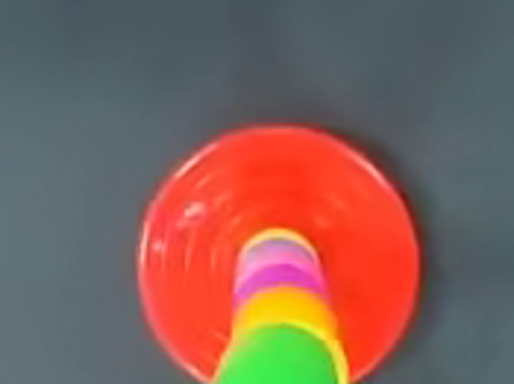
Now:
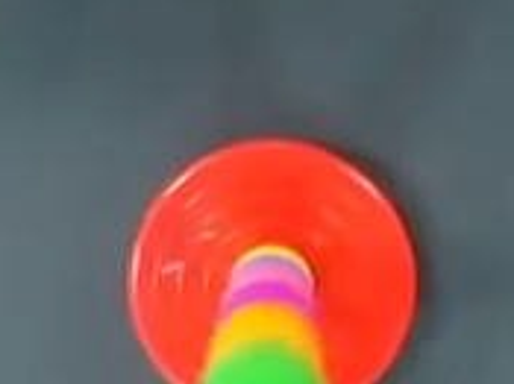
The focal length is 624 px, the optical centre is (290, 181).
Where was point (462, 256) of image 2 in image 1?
[465, 244]
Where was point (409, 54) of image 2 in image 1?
[418, 45]
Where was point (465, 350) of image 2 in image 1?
[466, 336]
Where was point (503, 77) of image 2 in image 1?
[509, 71]
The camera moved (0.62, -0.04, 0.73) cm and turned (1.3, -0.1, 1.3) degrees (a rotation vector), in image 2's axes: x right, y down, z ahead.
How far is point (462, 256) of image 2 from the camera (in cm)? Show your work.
In image 1: (465, 244)
Lens distortion: too large to triangulate
Depth ≈ 37.6 cm
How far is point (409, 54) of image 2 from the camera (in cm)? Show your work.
In image 1: (418, 45)
Lens distortion: small
With the camera's turn undone = (418, 45) rotated by (-1.3, 0.1, -1.3) degrees = (416, 57)
Parallax in x = 416 − 409 = 7 px, too small to triangulate
Depth ≈ 38.4 cm
